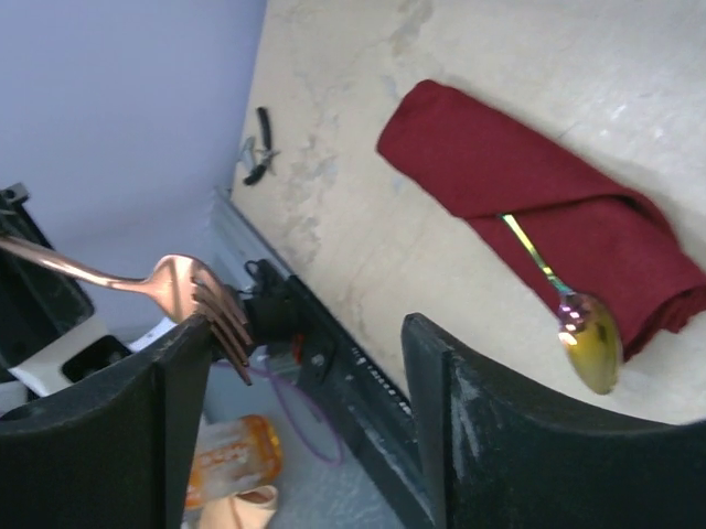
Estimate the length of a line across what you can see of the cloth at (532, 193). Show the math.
Physical size ≈ 25.8 cm
Opposite edges: (414, 86), (681, 327)
Size in the image = √((681 − 414)² + (327 − 86)²) = 360 px
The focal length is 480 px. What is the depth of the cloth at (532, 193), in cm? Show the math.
Depth = focal length × physical size / size in the image = 480 × 25.8 / 360 = 34.4 cm
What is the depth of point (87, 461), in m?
0.068
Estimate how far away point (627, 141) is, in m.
0.297
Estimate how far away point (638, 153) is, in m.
0.293
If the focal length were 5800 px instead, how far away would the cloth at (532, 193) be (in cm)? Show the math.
Depth = focal length × physical size / size in the image = 5800 × 25.8 / 360 = 415.7 cm
